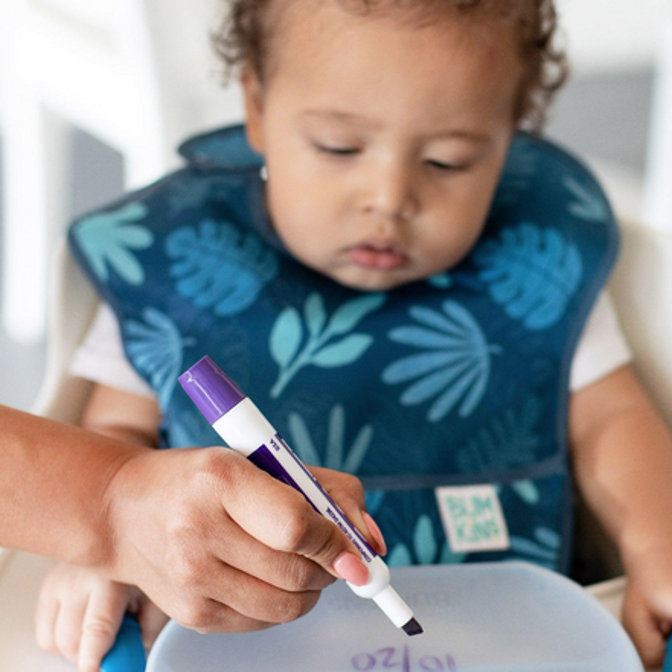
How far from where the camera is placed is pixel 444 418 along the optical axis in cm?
91

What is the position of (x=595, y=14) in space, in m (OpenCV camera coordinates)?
(0.75, -0.93, 3.19)

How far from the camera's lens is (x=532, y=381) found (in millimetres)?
940

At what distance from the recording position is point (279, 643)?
0.63 m

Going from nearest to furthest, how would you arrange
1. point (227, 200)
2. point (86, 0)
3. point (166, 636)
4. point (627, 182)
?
point (166, 636) → point (227, 200) → point (86, 0) → point (627, 182)

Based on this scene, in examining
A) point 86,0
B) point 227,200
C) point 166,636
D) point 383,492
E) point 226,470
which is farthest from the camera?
point 86,0

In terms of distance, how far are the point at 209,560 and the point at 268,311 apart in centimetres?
43

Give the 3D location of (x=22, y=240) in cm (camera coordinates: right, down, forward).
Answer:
(-55, -17, 193)

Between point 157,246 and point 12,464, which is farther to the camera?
point 157,246

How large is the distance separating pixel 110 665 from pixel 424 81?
0.49 metres

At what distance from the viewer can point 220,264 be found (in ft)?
3.15

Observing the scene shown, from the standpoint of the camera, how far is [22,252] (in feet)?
6.35

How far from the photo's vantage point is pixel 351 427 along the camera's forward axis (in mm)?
886

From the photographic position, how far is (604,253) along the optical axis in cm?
97

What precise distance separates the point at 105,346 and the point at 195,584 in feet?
1.38

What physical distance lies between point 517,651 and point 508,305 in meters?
0.40

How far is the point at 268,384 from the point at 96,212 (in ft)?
0.74

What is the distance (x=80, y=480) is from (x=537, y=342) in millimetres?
509

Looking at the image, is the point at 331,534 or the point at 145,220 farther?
the point at 145,220

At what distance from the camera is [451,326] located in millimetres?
959

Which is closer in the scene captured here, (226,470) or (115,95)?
(226,470)

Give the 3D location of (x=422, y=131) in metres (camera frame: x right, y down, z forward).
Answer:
(0.07, -0.16, 0.86)

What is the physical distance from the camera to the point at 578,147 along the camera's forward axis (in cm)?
268
